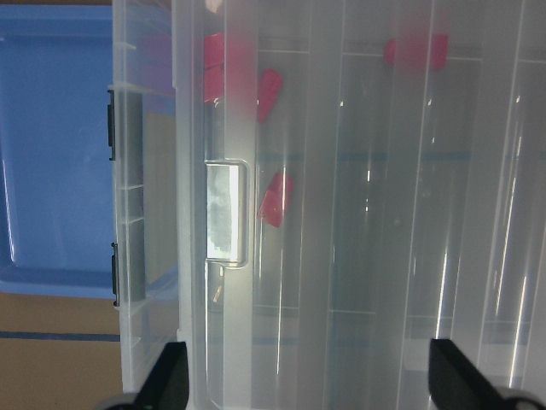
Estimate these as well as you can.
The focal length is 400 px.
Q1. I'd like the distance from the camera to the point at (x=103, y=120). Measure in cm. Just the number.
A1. 46.7

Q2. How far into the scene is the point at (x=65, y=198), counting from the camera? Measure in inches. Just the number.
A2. 19.1

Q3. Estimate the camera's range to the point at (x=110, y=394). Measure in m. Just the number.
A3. 0.532

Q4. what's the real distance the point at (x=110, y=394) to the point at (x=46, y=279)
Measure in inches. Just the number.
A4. 7.0

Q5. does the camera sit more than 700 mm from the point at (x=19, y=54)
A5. nope

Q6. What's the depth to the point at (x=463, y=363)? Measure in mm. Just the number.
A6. 124

